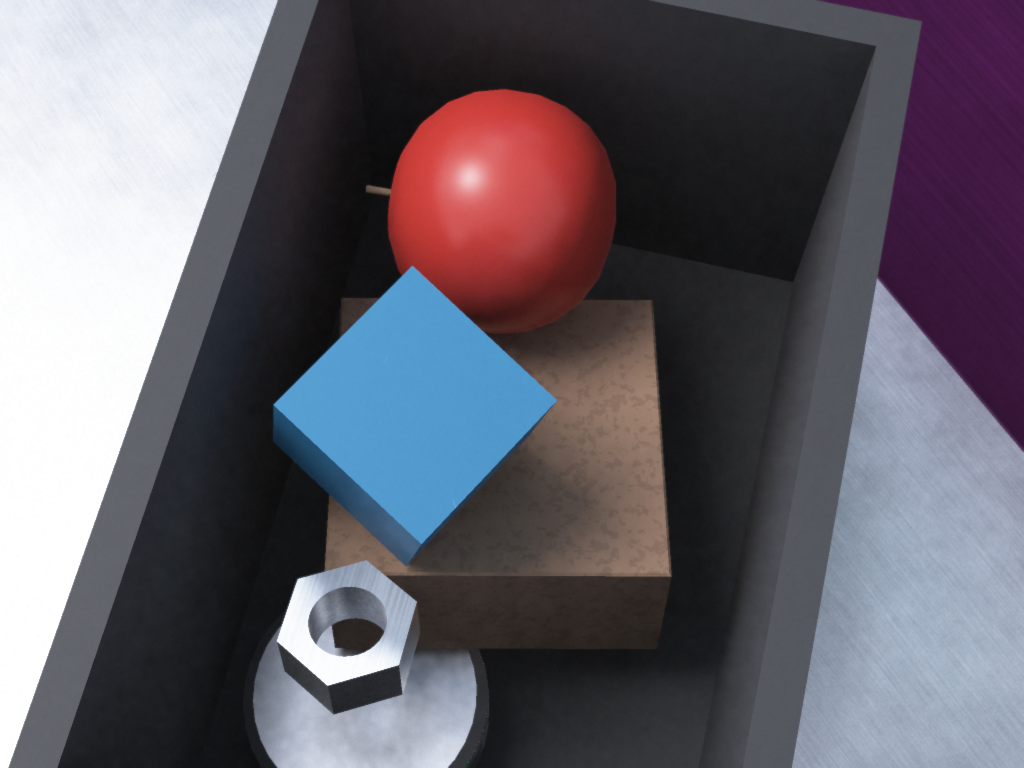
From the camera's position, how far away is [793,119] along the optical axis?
23.07 inches

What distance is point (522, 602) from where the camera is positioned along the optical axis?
0.563 metres

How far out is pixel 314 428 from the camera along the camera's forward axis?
495mm

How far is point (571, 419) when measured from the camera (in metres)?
0.582

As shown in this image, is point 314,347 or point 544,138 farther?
point 314,347

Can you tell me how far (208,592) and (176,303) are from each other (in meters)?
0.117

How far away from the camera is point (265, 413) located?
23.53 inches

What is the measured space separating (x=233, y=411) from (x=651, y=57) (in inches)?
7.14

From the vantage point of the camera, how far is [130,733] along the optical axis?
514 millimetres

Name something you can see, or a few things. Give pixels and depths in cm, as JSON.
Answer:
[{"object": "cube", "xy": [408, 415], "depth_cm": 49.9}]

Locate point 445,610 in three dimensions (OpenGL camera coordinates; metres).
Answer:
(-0.022, -0.075, -0.568)

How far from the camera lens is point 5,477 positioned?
66.1 centimetres

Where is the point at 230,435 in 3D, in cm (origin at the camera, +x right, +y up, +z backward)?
(-9.1, -1.7, -55.5)

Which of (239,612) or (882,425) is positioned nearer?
(239,612)

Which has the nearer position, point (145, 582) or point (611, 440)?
point (145, 582)

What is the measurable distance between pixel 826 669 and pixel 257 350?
241 mm

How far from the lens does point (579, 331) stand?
60.3cm

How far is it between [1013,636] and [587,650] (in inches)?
6.27
